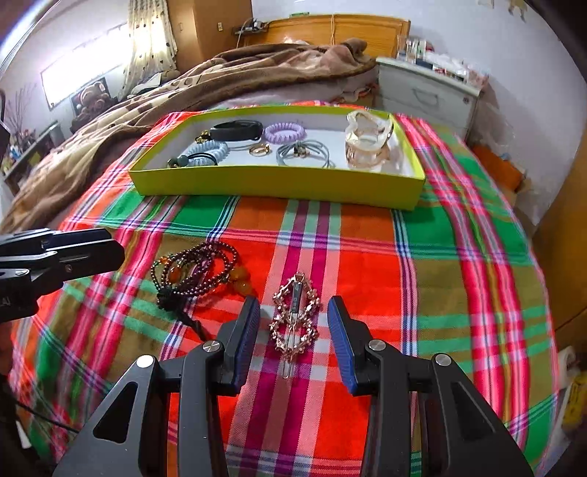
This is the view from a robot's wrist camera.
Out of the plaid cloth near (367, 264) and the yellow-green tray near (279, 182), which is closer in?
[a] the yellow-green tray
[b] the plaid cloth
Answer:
[b] the plaid cloth
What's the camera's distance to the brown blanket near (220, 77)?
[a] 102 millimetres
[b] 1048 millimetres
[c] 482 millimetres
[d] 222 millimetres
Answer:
[c] 482 millimetres
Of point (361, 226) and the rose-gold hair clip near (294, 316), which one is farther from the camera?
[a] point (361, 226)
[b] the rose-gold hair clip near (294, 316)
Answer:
[a] point (361, 226)
